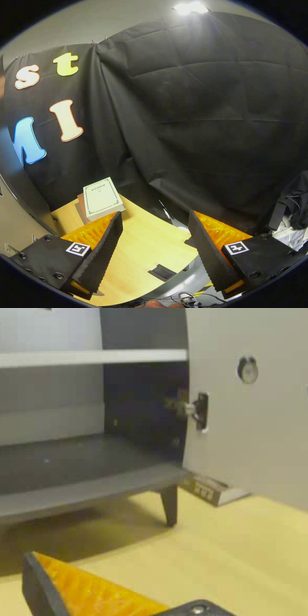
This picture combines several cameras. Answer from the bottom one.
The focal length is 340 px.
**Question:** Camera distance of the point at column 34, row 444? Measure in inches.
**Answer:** 25.2 in

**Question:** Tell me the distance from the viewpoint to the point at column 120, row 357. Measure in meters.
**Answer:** 0.439 m

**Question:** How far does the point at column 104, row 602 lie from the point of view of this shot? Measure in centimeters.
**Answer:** 12.3 cm

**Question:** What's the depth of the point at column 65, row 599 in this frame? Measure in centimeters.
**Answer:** 12.1 cm

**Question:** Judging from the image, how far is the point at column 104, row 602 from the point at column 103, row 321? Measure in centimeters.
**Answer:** 71.5 cm

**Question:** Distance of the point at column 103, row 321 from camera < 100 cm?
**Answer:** yes

